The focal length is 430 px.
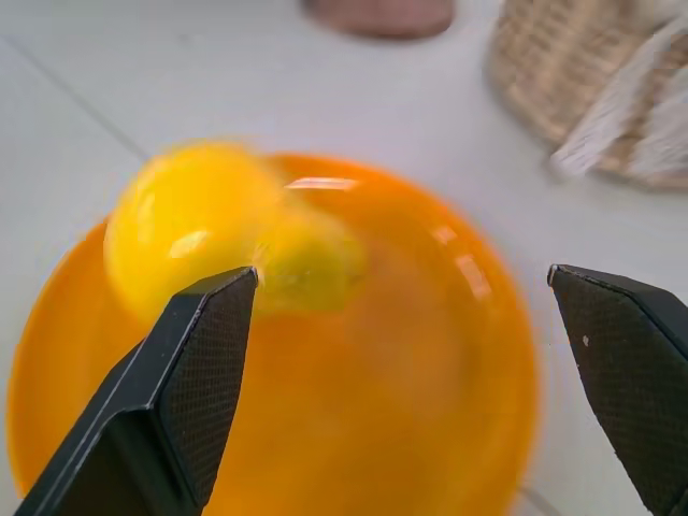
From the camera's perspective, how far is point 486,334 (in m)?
0.181

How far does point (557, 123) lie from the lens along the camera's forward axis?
0.842 ft

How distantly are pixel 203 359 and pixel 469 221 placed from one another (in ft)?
0.618

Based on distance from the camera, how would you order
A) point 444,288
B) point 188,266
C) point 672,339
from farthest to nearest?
1. point 444,288
2. point 188,266
3. point 672,339

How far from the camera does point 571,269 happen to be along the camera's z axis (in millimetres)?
96

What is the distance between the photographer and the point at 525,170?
0.260m

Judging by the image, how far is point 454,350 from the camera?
0.582 feet

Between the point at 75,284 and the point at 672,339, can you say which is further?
the point at 75,284

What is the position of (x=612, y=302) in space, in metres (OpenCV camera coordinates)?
(0.052, 0.008, 0.079)

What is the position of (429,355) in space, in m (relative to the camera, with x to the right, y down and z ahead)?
(0.038, 0.041, 0.176)

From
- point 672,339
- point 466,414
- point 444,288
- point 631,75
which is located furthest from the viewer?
point 631,75

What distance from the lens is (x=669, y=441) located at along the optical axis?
0.065 metres

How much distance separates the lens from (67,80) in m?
0.282

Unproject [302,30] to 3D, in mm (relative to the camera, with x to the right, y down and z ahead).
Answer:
(-30, -188, 348)

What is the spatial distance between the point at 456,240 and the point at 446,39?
0.772 ft

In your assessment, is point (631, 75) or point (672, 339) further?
point (631, 75)

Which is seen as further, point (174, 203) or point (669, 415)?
point (174, 203)

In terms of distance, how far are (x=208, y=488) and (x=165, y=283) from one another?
8.6cm

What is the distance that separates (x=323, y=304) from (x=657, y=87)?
230mm

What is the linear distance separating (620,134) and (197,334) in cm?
29.1

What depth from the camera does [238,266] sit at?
13.6cm

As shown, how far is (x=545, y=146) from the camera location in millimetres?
275
